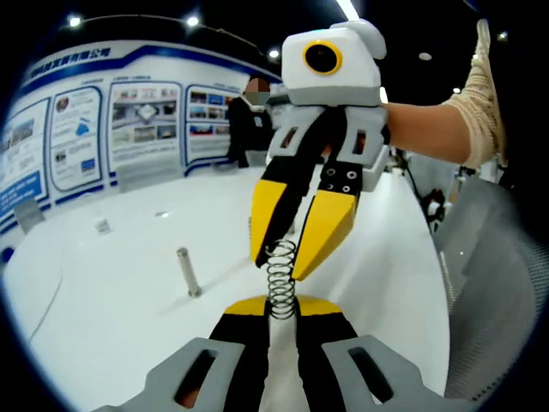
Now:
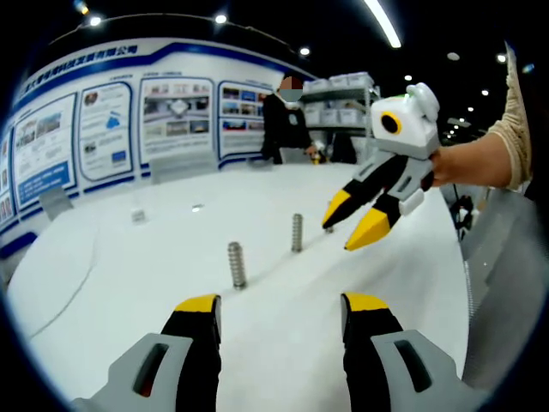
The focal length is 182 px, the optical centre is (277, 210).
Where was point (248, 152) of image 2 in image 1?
[214, 156]
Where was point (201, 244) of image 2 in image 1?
[159, 252]
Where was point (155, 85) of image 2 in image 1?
[124, 90]
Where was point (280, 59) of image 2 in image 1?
[249, 62]
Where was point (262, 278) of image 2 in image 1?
[216, 284]
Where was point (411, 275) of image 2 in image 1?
[377, 274]
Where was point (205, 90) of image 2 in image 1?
[173, 94]
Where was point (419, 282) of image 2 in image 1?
[387, 280]
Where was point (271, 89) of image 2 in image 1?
[238, 92]
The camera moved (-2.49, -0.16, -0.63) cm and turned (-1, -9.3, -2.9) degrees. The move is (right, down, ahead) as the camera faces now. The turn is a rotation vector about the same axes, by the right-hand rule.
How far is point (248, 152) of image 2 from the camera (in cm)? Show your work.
In image 1: (214, 156)
Lens distortion: small
With the camera's turn undone = (214, 156) rotated by (1, 9.3, 2.9) degrees = (248, 152)
Disparity in x = 248 − 248 = 0 px, too small to triangulate
Estimated depth ≈ 245.4 cm
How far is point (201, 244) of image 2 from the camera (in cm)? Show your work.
In image 1: (159, 252)
Lens distortion: too large to triangulate
Estimated depth ≈ 28.2 cm
